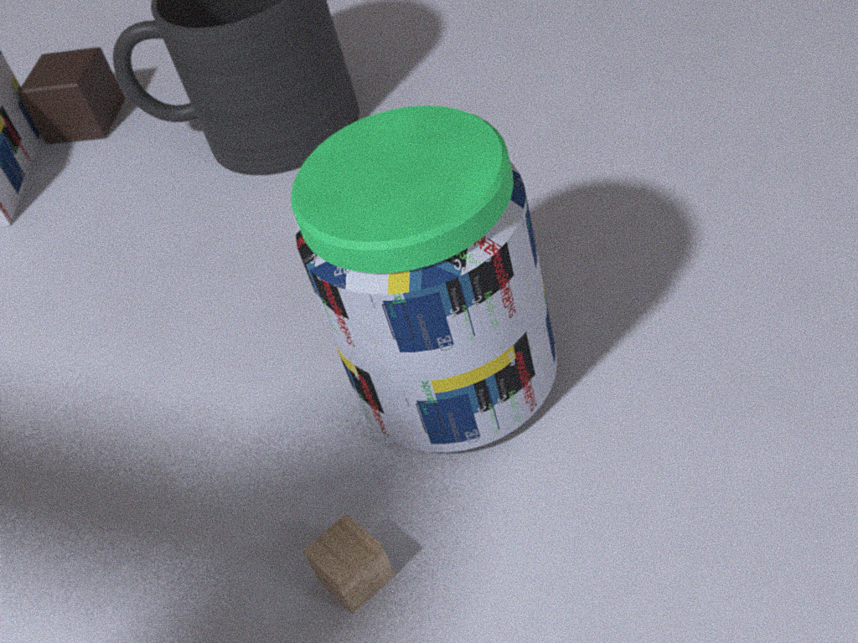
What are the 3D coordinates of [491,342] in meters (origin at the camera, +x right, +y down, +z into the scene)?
(0.023, 0.008, 0.418)

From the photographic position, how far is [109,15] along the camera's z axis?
80.4 cm

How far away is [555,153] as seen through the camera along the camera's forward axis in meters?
0.586

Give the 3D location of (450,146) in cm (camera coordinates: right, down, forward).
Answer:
(0.8, -6.5, 41.1)

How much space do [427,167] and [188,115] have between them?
284 mm

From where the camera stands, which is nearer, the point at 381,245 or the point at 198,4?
the point at 381,245

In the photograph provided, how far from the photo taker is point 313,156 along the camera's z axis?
42.4 centimetres

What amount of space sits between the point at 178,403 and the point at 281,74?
0.608 feet

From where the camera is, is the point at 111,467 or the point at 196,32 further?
the point at 196,32

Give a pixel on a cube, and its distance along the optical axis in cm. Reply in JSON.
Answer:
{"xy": [72, 95], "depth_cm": 66.6}

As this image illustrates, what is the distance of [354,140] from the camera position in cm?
42.6

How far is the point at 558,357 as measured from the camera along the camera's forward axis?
0.486 meters

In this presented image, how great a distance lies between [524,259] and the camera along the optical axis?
16.34 inches

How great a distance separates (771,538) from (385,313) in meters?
0.162

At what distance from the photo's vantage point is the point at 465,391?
0.430 metres

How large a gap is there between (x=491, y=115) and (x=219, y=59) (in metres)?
0.152

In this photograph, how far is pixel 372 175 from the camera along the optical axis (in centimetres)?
40.8

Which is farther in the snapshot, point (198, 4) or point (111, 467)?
point (198, 4)

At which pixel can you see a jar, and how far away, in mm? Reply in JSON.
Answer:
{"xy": [427, 275], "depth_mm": 390}
